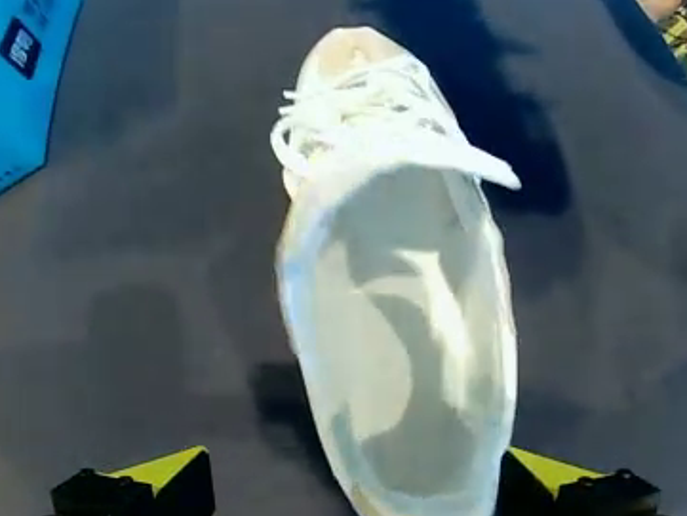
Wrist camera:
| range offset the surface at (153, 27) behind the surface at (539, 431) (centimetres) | 10.1 |
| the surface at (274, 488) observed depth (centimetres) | 22.1 |
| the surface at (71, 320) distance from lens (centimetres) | 25.6 |
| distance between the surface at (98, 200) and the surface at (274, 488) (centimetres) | 25.2 |
